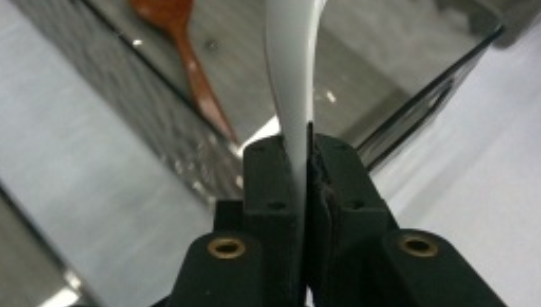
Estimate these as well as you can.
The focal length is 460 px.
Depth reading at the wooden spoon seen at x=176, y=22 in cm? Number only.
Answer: 27.9
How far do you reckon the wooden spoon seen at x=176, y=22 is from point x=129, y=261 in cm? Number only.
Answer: 14.6
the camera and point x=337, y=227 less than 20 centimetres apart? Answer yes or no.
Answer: yes
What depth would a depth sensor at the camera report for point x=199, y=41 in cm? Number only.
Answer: 29.2
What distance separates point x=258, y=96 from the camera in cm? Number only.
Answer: 27.6
